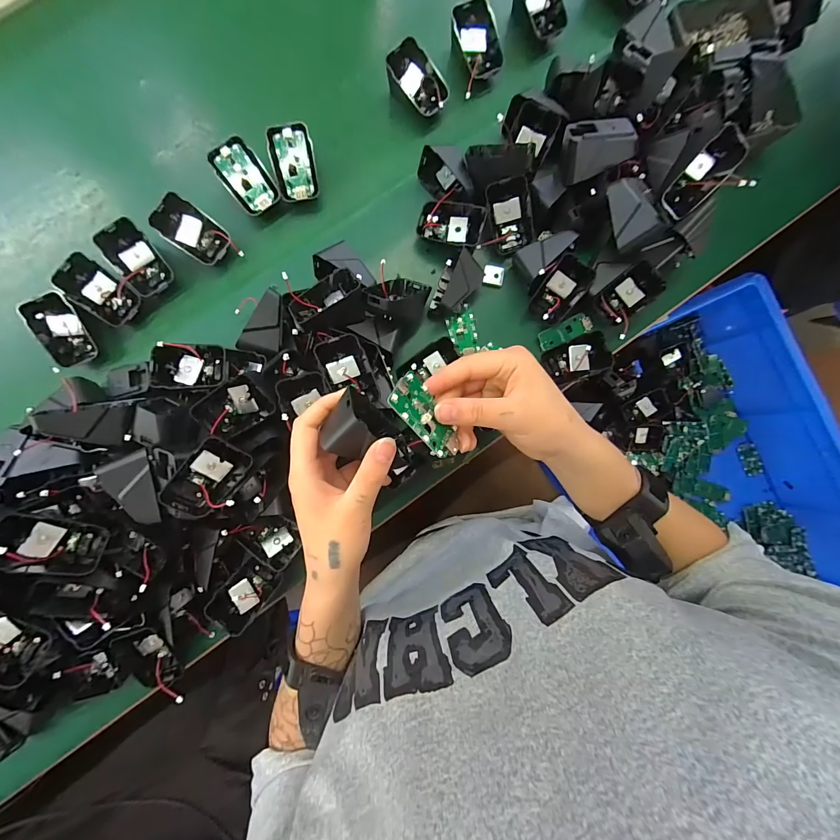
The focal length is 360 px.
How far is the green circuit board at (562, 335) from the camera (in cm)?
41.2
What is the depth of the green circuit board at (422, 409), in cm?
24.6
